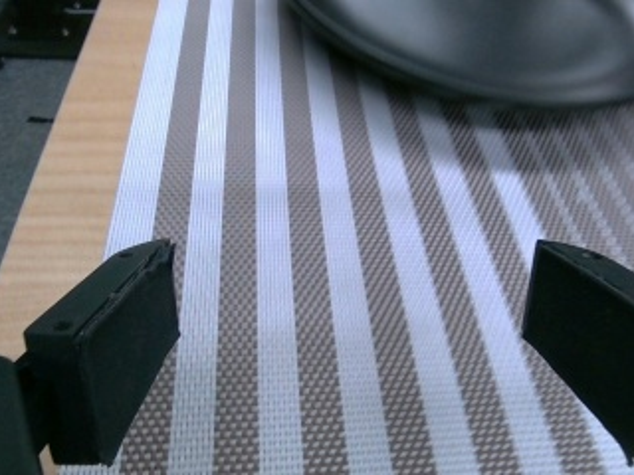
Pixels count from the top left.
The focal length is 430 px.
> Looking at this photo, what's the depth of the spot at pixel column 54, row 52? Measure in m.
1.14 m.
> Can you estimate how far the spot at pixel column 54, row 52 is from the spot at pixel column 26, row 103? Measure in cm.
18 cm.
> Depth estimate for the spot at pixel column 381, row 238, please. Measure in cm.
15 cm.
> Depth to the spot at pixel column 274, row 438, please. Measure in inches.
4 in.
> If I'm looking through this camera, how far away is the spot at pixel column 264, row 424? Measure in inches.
4 in.
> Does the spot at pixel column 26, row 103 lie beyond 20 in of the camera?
Yep.
